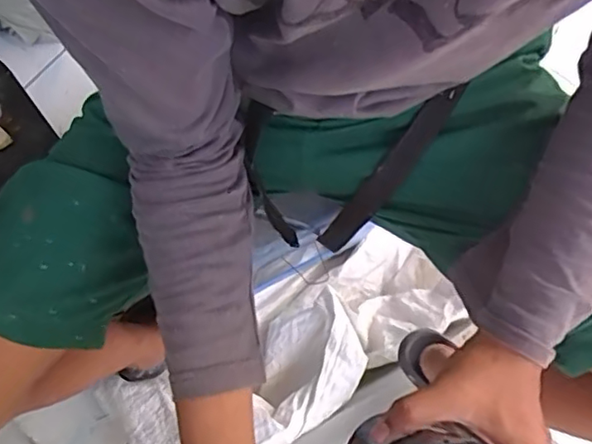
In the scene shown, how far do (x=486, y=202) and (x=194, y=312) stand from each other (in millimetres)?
269

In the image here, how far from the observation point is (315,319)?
98.8 centimetres

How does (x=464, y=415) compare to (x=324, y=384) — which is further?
(x=324, y=384)

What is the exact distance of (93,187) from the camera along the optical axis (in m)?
0.46

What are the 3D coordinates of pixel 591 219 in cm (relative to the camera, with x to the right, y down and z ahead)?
(19.1, -0.3, 43.6)

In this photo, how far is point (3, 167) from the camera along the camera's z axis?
68.4 cm

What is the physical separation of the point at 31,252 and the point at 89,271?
0.163ft

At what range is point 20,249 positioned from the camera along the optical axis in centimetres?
43.4

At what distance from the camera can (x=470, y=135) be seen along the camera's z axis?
516 mm

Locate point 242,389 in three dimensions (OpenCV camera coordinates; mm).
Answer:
(-39, 114, 397)

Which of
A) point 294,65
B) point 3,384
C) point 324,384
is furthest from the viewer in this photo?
point 324,384

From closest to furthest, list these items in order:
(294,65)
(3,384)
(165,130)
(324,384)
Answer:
(165,130) < (294,65) < (3,384) < (324,384)

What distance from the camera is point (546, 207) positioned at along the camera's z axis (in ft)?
1.49

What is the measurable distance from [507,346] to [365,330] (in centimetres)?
61.1

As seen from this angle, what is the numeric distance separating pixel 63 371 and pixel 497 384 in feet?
1.22

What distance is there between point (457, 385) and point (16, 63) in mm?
992

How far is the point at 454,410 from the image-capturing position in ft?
1.33

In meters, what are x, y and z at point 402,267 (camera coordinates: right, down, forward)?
(0.182, 0.081, 1.106)

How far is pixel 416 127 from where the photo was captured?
49.6cm

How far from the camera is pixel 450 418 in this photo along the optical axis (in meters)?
0.40

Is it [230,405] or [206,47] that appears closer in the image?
[206,47]

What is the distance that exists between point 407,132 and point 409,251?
642 mm

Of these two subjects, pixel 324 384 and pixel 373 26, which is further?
pixel 324 384
